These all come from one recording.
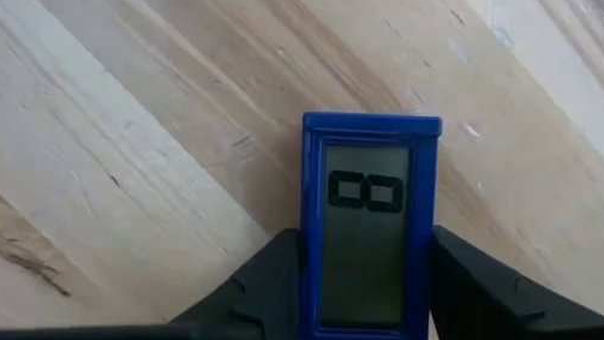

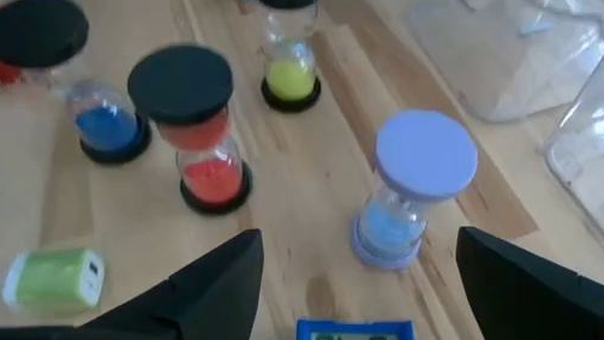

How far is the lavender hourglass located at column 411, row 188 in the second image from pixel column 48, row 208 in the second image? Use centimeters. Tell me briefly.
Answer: About 23.0 cm, straight-line.
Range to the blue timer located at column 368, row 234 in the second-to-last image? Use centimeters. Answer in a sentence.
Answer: Its depth is about 9.4 cm.
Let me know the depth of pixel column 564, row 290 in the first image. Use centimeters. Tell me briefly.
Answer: 10.4 cm from the camera.
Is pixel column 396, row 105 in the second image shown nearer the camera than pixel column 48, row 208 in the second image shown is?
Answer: nope
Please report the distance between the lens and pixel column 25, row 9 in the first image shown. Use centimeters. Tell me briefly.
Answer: Close to 10.3 cm.
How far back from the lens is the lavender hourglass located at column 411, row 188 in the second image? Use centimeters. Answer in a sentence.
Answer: I'd estimate 15.5 cm.
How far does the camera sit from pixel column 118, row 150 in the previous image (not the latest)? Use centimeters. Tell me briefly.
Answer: Maybe 10.4 cm.
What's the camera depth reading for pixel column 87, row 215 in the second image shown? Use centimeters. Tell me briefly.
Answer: Approximately 25.4 cm.
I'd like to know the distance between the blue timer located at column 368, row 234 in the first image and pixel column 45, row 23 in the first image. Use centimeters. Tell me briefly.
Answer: ~9.7 cm
